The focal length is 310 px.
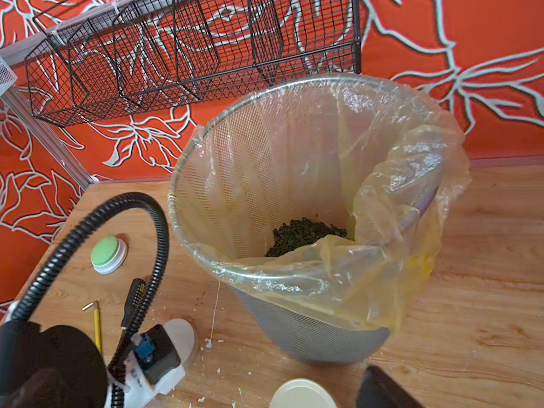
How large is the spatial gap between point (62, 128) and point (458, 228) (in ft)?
3.063

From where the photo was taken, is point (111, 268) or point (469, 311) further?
point (111, 268)

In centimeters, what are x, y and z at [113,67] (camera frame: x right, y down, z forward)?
(-33.5, -27.0, 60.8)

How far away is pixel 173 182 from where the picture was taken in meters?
0.345

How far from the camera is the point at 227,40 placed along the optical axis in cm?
54.3

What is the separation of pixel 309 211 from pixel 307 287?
12.60 inches

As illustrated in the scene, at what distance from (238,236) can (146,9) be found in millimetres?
379

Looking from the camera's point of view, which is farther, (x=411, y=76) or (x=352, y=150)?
(x=411, y=76)

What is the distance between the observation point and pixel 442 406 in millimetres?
415

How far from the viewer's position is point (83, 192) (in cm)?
93.4

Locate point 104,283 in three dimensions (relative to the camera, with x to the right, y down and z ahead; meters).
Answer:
(-0.380, 0.168, 0.644)

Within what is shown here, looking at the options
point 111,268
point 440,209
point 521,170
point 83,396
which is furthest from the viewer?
point 111,268

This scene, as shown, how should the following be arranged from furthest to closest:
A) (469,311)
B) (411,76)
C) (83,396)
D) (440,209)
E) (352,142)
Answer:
(411,76)
(469,311)
(352,142)
(440,209)
(83,396)

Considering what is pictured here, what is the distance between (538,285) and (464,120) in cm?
25.6

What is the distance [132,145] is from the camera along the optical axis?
2.584ft

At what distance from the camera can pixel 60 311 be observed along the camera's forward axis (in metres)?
0.621

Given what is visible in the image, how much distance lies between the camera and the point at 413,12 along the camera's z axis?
48.4cm

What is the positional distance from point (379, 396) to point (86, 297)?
0.708m

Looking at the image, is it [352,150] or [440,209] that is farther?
[352,150]

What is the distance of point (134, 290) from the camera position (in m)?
0.582

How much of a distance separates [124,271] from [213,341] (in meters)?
0.277

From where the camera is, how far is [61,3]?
525 millimetres

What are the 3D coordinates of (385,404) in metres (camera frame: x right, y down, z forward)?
(0.030, 0.052, 0.095)
